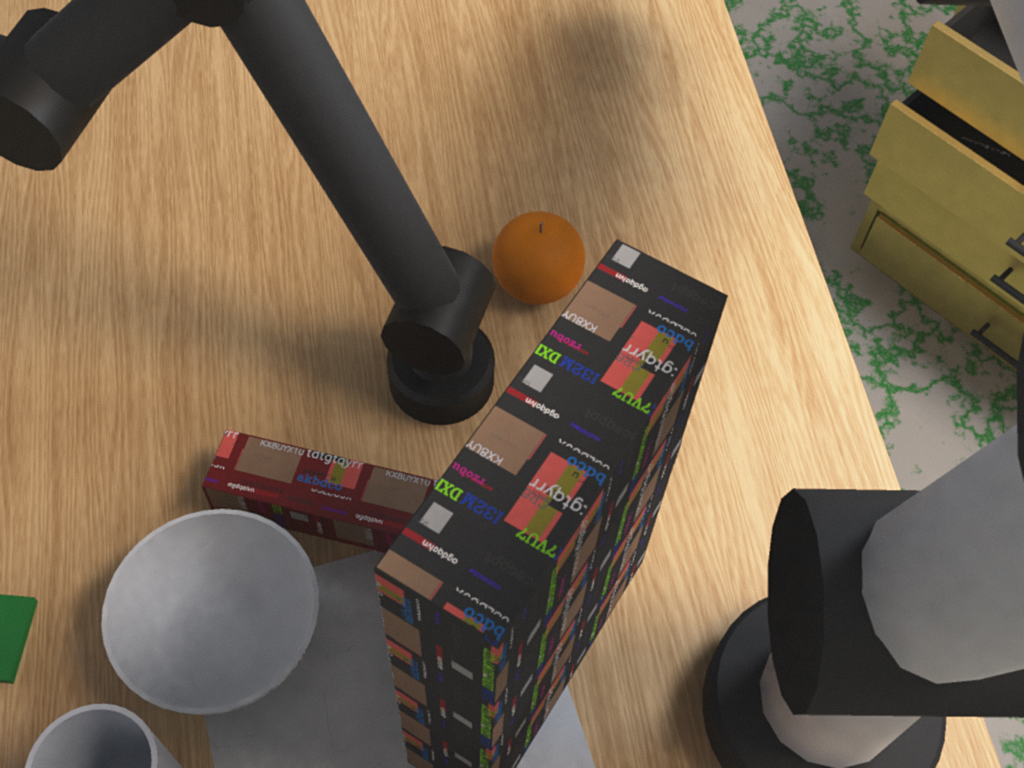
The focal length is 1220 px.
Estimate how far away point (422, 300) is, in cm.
76.3
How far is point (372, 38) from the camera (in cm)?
105.7
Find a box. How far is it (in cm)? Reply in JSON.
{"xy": [543, 515], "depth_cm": 48.8}
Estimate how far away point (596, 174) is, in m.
0.986
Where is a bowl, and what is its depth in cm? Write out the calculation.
Location: (210, 612)
Edge pixels: (132, 690), (288, 534)
Size in the image = √((288 − 132)² + (690 − 534)²) = 221 px
True size ≈ 13.0 cm
Depth = focal length × true size ÷ size in the image = 1220 × 13.0 ÷ 221 = 71.8 cm
